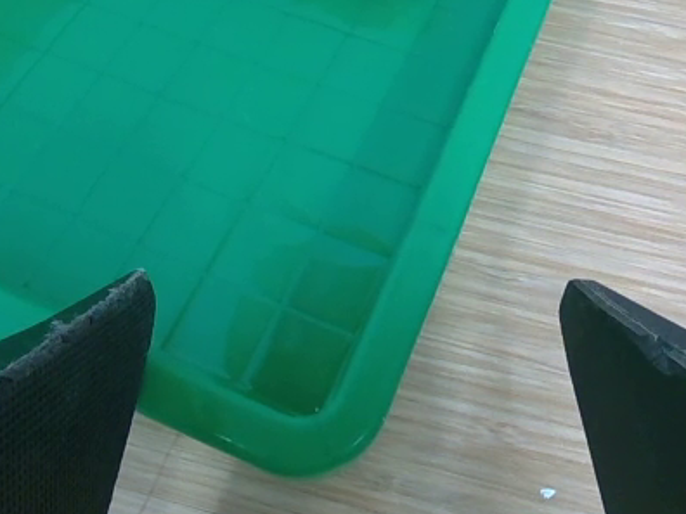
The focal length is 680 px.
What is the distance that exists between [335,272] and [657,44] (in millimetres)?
158

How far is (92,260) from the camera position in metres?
0.225

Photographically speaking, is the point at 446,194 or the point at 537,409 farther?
the point at 537,409

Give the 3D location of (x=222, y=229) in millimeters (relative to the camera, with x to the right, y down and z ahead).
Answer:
(-39, -9, 227)

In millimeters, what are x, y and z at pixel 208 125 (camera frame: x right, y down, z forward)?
(-48, -47, 244)

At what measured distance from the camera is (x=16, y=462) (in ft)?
0.314

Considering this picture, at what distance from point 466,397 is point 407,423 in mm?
19

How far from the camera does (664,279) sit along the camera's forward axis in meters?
0.216

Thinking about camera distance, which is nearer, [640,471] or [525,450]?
[640,471]

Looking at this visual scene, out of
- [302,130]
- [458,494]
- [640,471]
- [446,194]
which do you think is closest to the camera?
[640,471]

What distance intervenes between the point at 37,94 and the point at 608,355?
0.720ft

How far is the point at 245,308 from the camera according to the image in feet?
0.710

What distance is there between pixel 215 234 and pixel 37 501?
13.2cm

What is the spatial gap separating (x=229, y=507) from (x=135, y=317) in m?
0.079

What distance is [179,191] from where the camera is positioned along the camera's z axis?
0.233m

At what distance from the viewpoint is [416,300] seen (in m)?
0.162

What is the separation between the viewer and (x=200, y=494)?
0.645ft

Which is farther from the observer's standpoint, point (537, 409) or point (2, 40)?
point (2, 40)

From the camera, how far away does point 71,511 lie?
114 millimetres

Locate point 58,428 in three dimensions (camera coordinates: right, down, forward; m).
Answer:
(-0.043, 0.026, 0.107)

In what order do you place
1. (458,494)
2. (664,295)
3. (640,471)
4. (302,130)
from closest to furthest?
1. (640,471)
2. (458,494)
3. (664,295)
4. (302,130)

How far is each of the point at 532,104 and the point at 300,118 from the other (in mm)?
86

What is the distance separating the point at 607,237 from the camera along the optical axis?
0.223m
